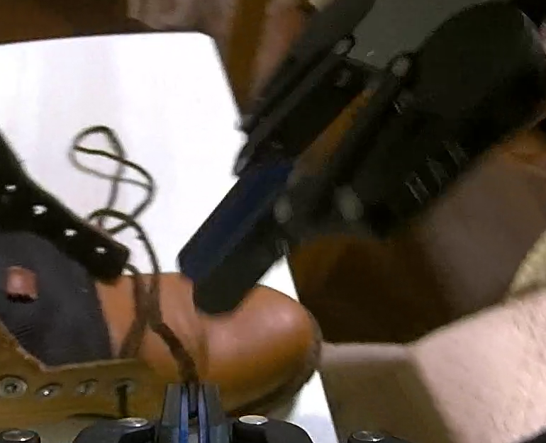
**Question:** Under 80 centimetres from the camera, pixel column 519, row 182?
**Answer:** No.

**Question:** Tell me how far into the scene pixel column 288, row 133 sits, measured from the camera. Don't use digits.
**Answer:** Eighteen centimetres.

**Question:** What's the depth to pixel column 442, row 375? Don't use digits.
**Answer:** Sixty-five centimetres.

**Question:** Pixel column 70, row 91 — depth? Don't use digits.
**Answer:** Fifty-one centimetres.

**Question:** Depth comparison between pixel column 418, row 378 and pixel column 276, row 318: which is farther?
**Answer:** Pixel column 418, row 378.

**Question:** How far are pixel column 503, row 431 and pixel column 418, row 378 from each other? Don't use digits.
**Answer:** Fourteen centimetres.

